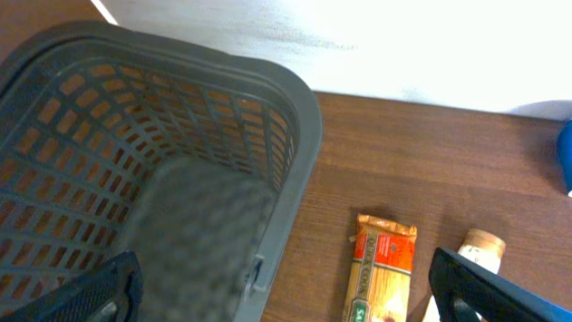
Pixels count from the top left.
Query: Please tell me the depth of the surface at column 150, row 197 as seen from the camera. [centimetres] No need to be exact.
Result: 48 cm.
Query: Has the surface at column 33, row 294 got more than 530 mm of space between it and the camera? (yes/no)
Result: No.
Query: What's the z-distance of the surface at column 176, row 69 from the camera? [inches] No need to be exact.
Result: 11 in.
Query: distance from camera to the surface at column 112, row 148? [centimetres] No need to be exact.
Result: 41 cm.
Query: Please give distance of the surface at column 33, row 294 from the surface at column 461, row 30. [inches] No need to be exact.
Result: 25 in.
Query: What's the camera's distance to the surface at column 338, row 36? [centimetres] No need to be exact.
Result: 45 cm.
